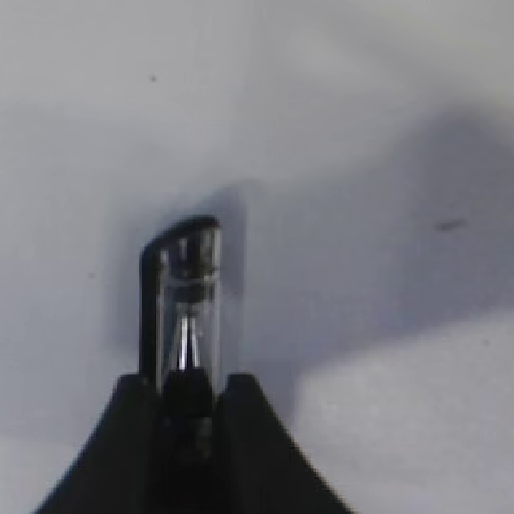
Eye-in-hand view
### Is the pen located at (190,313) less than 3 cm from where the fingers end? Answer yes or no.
Yes

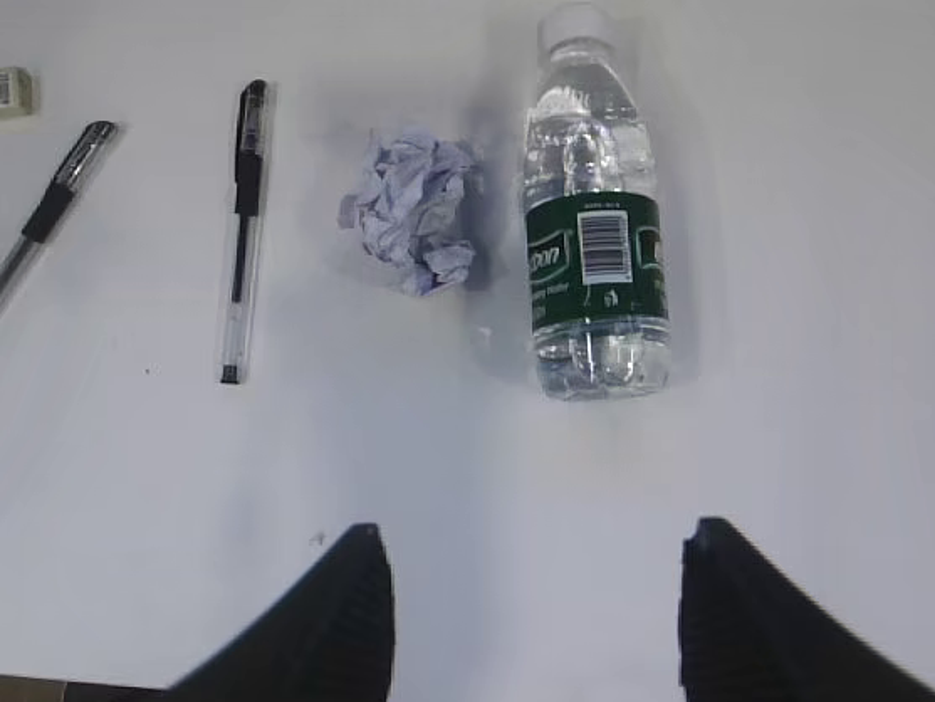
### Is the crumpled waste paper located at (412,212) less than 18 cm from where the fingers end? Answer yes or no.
No

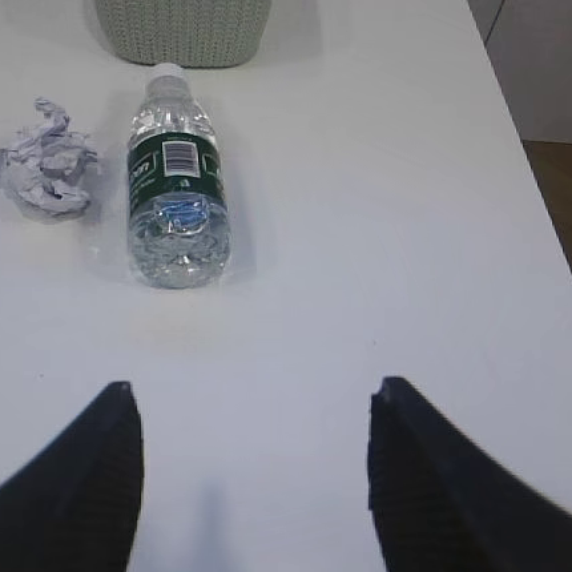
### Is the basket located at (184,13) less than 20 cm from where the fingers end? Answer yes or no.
No

